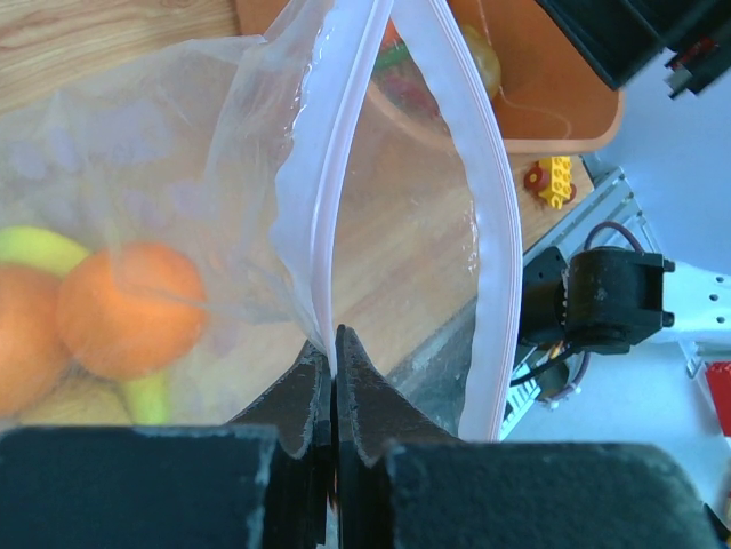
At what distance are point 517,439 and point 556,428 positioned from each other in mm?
46

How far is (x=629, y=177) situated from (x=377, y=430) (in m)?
0.752

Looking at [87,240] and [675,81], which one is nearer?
[675,81]

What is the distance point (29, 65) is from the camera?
323 millimetres

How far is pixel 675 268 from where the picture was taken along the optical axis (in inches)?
16.40

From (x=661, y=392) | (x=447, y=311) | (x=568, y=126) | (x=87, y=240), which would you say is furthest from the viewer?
(x=661, y=392)

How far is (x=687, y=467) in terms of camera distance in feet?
2.232

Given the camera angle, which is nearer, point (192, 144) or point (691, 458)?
point (192, 144)

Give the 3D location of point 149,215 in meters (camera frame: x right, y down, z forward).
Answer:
(-0.148, -0.040, 0.328)

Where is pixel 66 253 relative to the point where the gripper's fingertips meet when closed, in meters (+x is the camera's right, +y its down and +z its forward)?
(-0.182, -0.032, 0.156)

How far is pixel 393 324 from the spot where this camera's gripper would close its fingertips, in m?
0.310

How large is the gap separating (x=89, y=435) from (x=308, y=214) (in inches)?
3.39

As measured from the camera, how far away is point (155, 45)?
1.225ft

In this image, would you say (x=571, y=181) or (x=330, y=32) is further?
(x=571, y=181)

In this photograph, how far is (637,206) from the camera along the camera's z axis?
28.45 inches

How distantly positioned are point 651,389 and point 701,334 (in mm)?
295

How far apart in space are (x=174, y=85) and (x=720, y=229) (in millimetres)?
686

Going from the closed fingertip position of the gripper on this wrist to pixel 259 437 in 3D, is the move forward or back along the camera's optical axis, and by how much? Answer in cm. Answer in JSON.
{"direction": "back", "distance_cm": 11.4}

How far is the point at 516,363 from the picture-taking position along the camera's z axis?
0.523 m

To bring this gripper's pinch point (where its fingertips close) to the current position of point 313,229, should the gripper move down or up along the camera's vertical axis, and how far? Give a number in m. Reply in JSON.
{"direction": "up", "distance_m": 0.029}

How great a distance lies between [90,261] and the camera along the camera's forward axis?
302 millimetres

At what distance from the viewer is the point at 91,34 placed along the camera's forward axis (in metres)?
0.349

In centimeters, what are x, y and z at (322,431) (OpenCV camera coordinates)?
(-0.7, 2.4, 7.6)

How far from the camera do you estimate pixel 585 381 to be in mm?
591

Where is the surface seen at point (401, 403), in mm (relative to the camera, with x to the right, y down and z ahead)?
(6, 24, 91)

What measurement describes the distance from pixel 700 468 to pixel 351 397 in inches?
31.67

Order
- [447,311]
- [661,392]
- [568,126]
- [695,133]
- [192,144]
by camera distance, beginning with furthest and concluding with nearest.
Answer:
[661,392]
[695,133]
[447,311]
[568,126]
[192,144]
